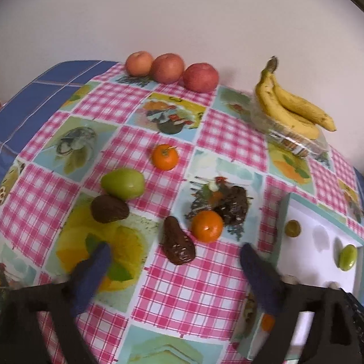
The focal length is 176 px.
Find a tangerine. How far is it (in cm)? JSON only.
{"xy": [207, 225], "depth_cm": 18.0}
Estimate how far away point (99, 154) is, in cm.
23.6
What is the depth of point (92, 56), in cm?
38.5
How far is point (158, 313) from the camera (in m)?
0.157
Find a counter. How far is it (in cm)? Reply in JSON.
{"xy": [193, 287], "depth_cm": 17.5}
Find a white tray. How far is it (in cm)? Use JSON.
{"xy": [321, 222], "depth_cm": 21.9}
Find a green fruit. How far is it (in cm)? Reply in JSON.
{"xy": [123, 183], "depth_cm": 18.6}
